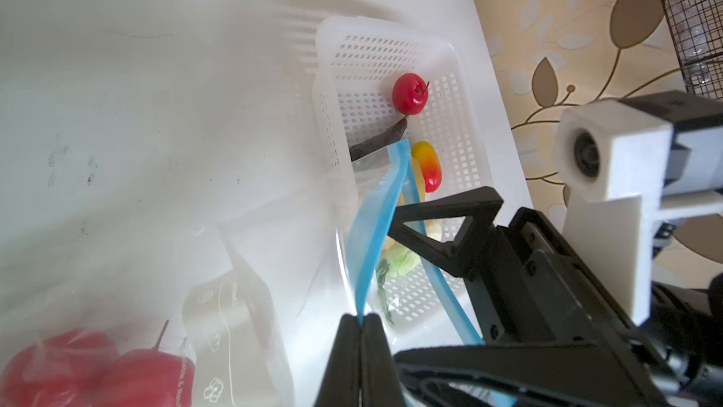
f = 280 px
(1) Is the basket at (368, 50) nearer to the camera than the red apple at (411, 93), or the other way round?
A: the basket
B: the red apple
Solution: A
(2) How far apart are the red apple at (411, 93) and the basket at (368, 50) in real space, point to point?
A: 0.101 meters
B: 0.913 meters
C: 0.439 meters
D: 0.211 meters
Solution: A
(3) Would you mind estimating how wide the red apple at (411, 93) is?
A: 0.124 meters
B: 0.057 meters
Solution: B
